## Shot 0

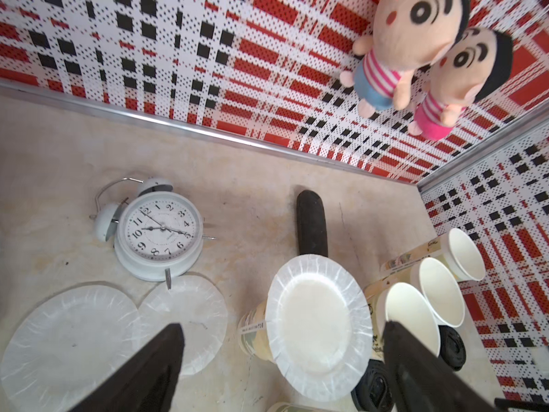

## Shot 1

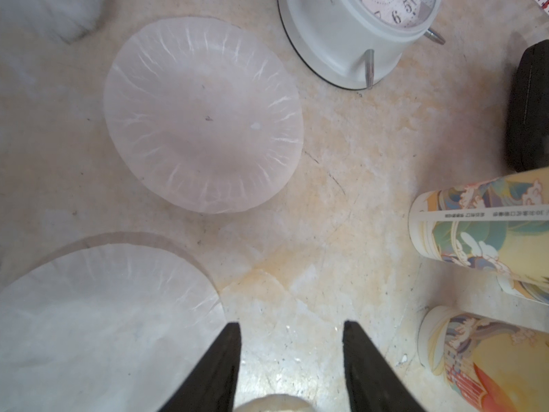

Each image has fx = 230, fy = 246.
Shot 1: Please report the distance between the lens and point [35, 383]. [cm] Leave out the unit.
12.3
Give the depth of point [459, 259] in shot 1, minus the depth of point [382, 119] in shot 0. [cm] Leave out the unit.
-39.9
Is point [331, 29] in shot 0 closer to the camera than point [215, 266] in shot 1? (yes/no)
No.
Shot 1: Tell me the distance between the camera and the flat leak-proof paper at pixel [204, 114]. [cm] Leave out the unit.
15.4
